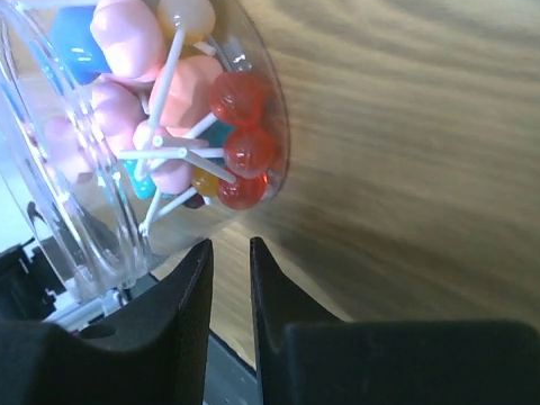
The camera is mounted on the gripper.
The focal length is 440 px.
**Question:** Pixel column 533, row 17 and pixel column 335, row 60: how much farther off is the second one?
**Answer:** Approx. 3.3cm.

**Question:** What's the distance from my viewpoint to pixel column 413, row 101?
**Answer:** Approx. 8.5cm.

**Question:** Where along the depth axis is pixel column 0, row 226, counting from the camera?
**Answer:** Approx. 71.4cm.

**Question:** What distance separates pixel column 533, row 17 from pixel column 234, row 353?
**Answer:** Approx. 24.0cm.

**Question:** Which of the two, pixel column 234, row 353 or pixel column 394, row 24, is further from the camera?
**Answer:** Pixel column 234, row 353.

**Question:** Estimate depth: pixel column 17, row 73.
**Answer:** Approx. 9.3cm.

